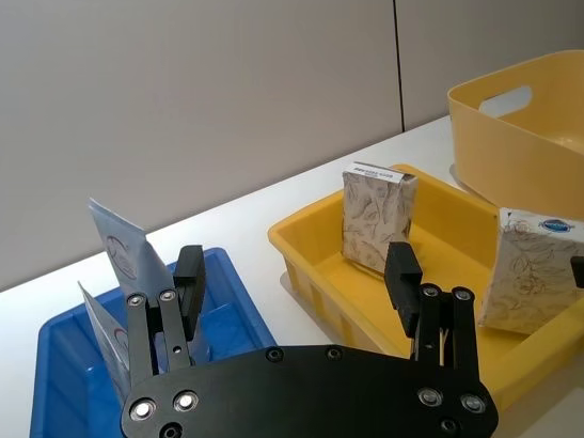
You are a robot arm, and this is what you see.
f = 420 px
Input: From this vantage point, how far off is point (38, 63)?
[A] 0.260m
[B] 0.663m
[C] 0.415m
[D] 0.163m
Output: C
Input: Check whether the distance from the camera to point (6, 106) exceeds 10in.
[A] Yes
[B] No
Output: A
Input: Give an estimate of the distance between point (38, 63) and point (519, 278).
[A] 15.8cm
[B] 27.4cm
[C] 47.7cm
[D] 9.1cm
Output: C
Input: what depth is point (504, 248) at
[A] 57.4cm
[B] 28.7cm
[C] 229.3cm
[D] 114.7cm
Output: B
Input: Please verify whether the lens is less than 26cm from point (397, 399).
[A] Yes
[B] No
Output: A
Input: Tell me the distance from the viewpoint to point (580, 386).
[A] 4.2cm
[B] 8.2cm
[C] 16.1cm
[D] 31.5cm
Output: D
